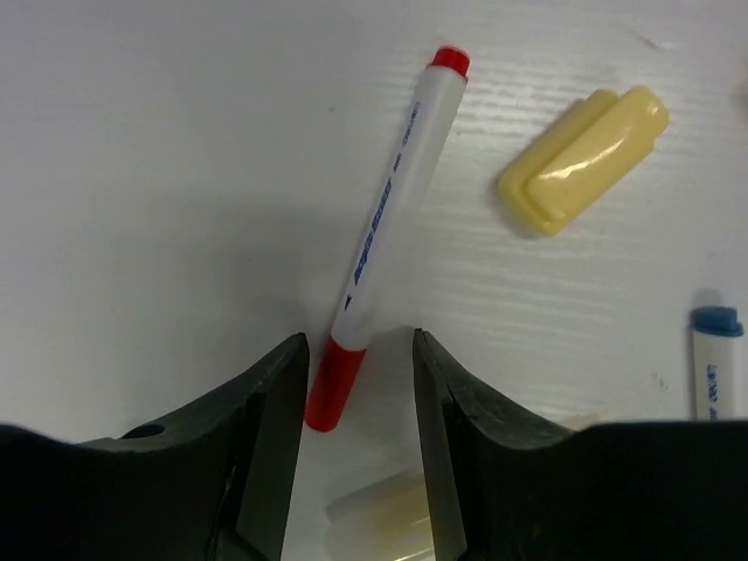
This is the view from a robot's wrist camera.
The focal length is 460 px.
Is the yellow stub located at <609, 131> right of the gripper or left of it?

I'm going with right.

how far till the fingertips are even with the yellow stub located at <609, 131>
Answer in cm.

Around 3.2 centimetres to go.

